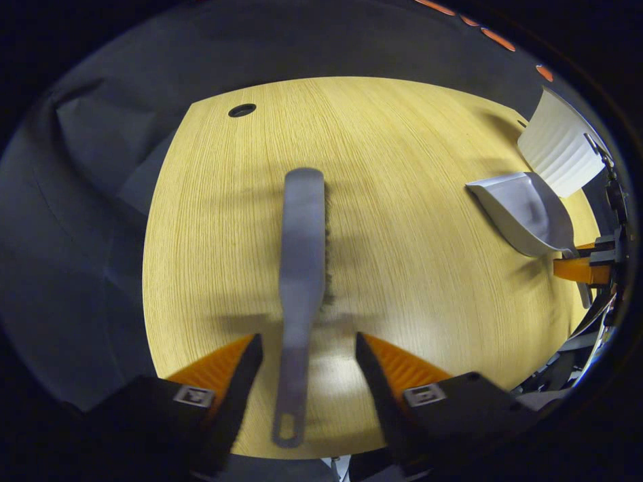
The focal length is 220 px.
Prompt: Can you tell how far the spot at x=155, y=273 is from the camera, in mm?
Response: Approximately 194 millimeters.

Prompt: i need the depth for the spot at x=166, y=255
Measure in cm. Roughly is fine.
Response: 20 centimeters or so.

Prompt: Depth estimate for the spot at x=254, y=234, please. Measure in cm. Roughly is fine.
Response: Roughly 21 centimeters.

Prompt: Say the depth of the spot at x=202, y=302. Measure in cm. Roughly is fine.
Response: It's 18 centimeters away.

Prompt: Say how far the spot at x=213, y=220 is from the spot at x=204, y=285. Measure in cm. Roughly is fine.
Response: Around 8 centimeters, point to point.

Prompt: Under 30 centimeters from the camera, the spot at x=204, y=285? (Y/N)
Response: Y

